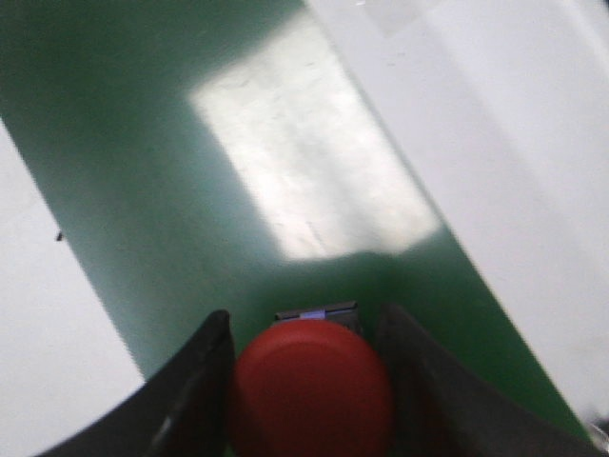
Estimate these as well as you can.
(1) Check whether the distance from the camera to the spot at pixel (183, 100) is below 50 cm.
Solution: Yes
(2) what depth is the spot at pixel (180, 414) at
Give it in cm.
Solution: 7.2 cm
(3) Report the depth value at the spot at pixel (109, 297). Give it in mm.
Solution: 204 mm
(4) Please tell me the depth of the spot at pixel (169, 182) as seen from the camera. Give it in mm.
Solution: 211 mm
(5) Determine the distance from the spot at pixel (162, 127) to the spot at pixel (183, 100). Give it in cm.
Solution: 1.5 cm
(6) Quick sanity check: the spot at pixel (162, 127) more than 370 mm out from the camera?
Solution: No
